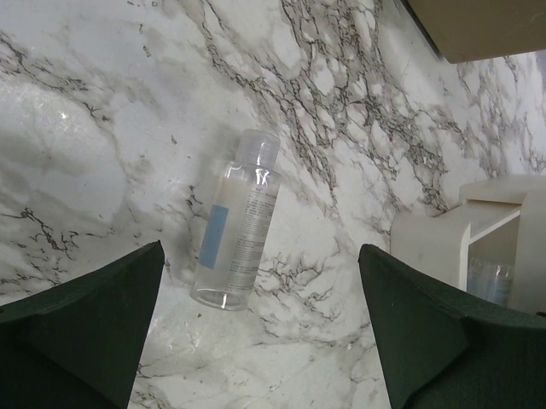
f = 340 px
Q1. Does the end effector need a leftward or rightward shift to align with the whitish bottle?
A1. left

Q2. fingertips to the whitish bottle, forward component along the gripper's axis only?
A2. 2.0 inches

